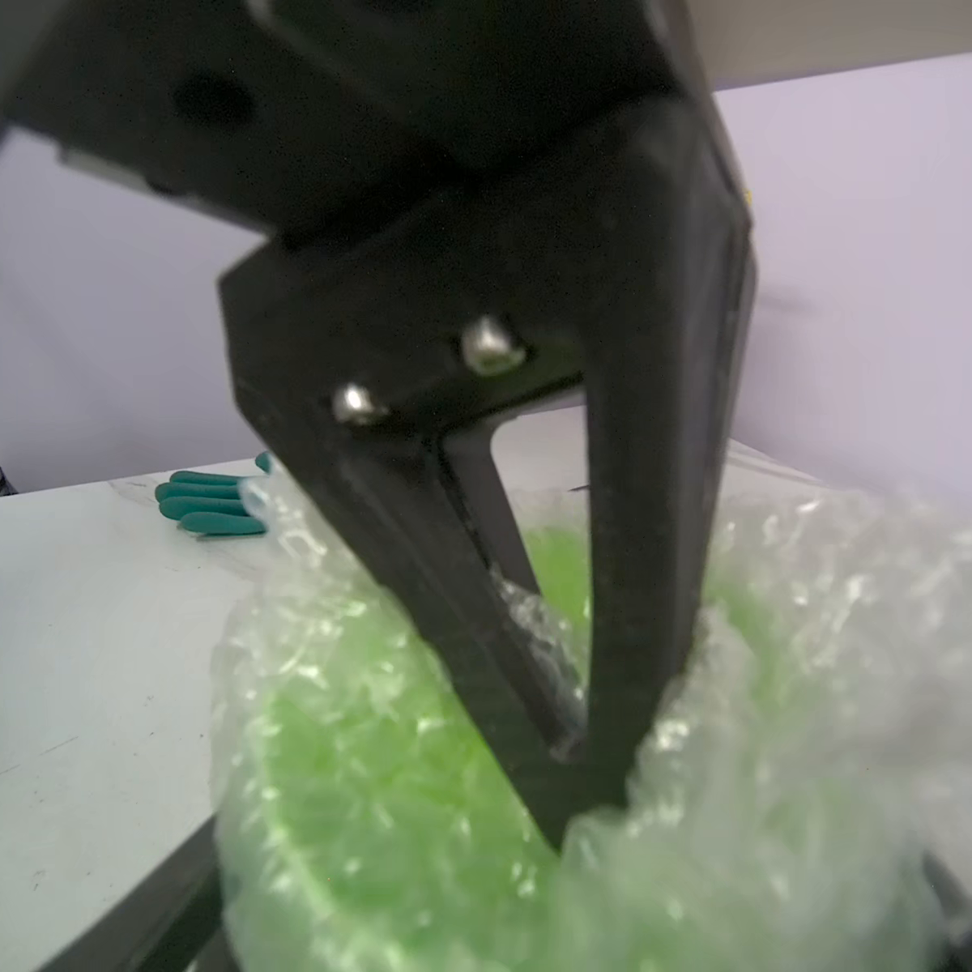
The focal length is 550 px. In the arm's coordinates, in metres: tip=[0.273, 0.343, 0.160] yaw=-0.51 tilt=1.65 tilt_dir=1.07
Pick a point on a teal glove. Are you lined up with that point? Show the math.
Teal glove: at (199, 497)
Going straight down, the gripper lands: below the image
Gap right in the image ≈ -0.256 m
Gap up in the image ≈ 0.313 m
Image right, in the arm's axes = (cos(yaw), sin(yaw)) = (cos(-0.51), sin(-0.51)) = (0.873, -0.488)
Image up, in the arm's axes = (-sin(yaw), cos(yaw)) = (0.488, 0.873)
Move = gap right × image right + gap up × image up = -0.256 × (0.873, -0.488) + 0.313 × (0.488, 0.873) = (-0.071, 0.398) m
Target = tip + move = (0.273, 0.343) + (-0.071, 0.398) = (0.202, 0.741) m
Distance to move = √((-0.071)² + 0.398²) = 0.404 m
Lined up (within 0.02 m)? 0.404 ≥ 0.02, so no
